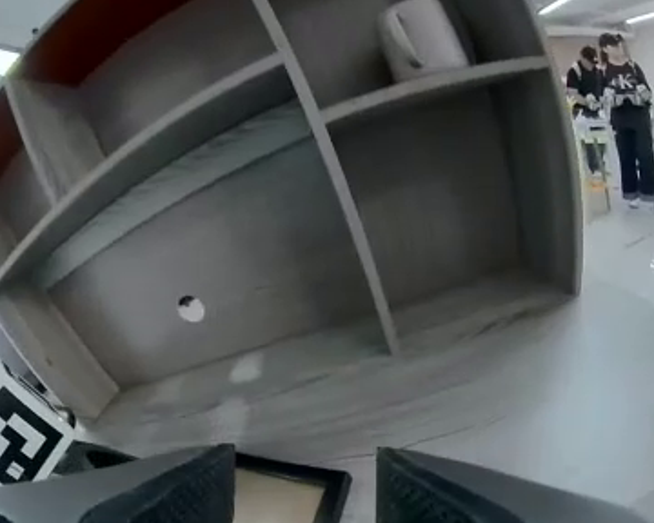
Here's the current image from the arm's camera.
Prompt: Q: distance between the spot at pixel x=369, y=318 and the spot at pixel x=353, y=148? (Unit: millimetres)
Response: about 246 millimetres

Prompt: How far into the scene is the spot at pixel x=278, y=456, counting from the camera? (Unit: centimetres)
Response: about 22.5 centimetres

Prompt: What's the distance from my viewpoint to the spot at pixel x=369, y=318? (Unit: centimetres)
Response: about 41.4 centimetres

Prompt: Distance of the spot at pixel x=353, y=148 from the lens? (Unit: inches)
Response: about 14.4 inches

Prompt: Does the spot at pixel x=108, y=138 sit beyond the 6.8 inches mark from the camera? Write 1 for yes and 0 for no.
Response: 1

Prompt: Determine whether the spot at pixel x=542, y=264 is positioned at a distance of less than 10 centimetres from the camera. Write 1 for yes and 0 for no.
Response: 0

